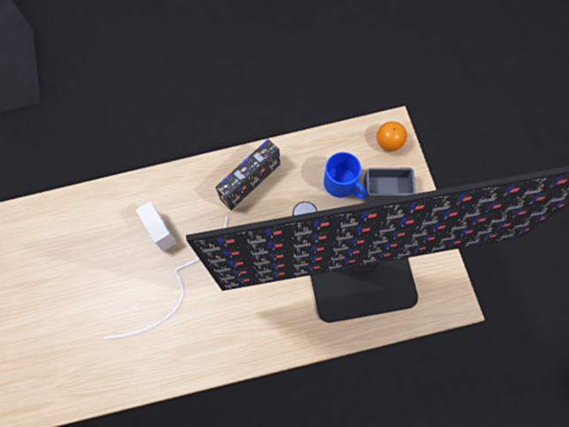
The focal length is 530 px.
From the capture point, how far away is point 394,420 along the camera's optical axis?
1.66 m

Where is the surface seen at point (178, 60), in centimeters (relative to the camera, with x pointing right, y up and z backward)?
(-42.7, 61.6, -209.8)

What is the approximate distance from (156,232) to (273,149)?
0.32 m

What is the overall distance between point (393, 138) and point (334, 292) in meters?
0.38

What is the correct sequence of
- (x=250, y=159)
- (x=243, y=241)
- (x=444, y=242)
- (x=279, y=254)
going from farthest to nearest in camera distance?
(x=250, y=159) → (x=444, y=242) → (x=279, y=254) → (x=243, y=241)

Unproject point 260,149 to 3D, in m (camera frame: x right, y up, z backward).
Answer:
(-0.053, 0.143, -1.180)

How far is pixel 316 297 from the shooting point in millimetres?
1150

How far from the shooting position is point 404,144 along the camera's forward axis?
4.054 ft

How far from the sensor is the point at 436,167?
1.93 metres

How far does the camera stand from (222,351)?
3.692ft

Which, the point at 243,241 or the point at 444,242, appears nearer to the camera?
the point at 243,241

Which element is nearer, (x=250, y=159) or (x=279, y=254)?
(x=279, y=254)

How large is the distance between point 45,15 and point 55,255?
1437mm

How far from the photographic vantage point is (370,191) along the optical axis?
123.4 centimetres

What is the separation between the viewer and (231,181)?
3.796 feet

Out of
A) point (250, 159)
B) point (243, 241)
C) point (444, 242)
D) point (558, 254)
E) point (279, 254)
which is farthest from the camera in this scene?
point (558, 254)

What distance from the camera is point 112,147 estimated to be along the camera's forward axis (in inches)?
77.88

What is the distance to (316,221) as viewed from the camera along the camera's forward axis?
2.309ft

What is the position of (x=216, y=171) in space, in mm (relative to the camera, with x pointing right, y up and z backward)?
(-164, 102, -1261)

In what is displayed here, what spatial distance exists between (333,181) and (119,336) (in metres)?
0.58

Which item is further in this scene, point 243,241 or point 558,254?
point 558,254

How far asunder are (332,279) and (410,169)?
1.002ft

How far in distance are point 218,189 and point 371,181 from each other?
36.0cm
